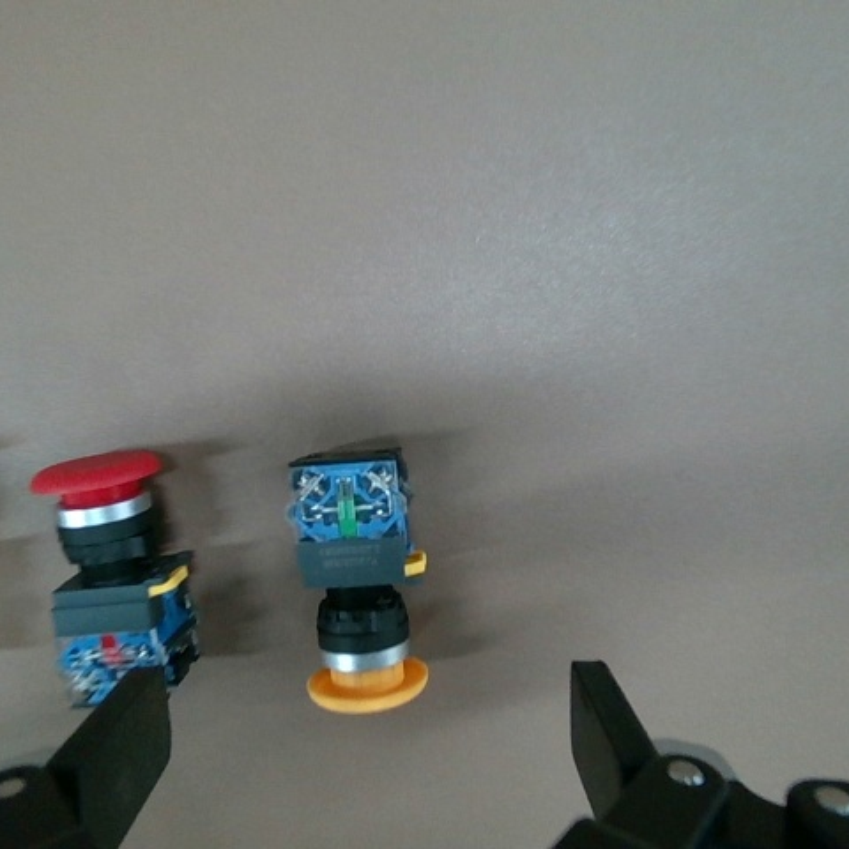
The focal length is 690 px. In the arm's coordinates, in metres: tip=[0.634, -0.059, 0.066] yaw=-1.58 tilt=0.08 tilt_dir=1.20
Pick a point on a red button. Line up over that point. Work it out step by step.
Red button: pixel (112, 573)
Where the gripper would land: (392, 600)
Gap right in the picture ≈ -0.093 m
Gap up in the picture ≈ 0.007 m
Picture right, in the arm's axes = (cos(yaw), sin(yaw)) = (cos(-1.58), sin(-1.58)) = (-0.009, -1.000)
Picture up, in the arm's axes = (-sin(yaw), cos(yaw)) = (1.000, -0.009)
Move = gap right * picture right + gap up * picture up = -0.093 * (-0.009, -1.000) + 0.007 * (1.000, -0.009) = (0.008, 0.093) m
New position = tip + move = (0.634, -0.059) + (0.008, 0.093) = (0.642, 0.034) m
Length of the move = sqrt(0.008^2 + 0.093^2) = 0.093 m
Already lined up (within 0.02 m)? 0.093 >= 0.02, so no
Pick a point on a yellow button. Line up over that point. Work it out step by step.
Yellow button: pixel (354, 573)
Where the gripper would land: (392, 600)
Gap right in the picture ≈ -0.012 m
Gap up in the picture ≈ 0.009 m
Picture right, in the arm's axes = (cos(yaw), sin(yaw)) = (cos(-1.58), sin(-1.58)) = (-0.009, -1.000)
Picture up, in the arm's axes = (-sin(yaw), cos(yaw)) = (1.000, -0.009)
Move = gap right * picture right + gap up * picture up = -0.012 * (-0.009, -1.000) + 0.009 * (1.000, -0.009) = (0.009, 0.012) m
New position = tip + move = (0.634, -0.059) + (0.009, 0.012) = (0.643, -0.047) m
Length of the move = sqrt(0.009^2 + 0.012^2) = 0.015 m
Already lined up (within 0.02 m)? 0.015 < 0.02, so yes
